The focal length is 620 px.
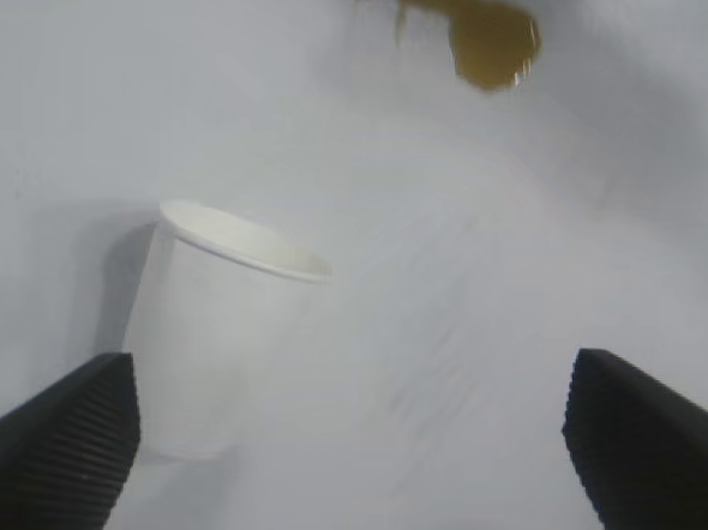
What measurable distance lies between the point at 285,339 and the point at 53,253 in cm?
9.5

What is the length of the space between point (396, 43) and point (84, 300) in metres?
0.161

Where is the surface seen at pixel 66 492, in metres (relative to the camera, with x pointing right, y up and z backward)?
(-0.044, -0.035, -0.097)

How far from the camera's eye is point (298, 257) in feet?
0.831

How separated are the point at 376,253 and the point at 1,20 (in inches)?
6.55

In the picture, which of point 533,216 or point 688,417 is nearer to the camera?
point 688,417

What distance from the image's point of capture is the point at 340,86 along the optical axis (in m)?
0.250

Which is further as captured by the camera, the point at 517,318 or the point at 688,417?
the point at 517,318

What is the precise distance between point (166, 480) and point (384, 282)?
11.9cm

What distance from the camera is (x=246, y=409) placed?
0.256m

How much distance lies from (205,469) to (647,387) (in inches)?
7.78

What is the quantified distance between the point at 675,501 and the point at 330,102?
197mm

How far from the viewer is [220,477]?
256mm

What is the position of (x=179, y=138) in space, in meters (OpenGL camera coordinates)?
(-0.068, 0.050, -0.243)

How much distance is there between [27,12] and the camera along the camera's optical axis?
0.760 feet

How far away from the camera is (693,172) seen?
0.272 m

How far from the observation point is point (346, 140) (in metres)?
0.252

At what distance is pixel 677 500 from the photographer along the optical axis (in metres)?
0.089

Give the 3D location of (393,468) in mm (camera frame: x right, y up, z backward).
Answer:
(17, -86, -266)

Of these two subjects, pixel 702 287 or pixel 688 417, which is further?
pixel 702 287

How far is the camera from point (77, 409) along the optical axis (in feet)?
0.327
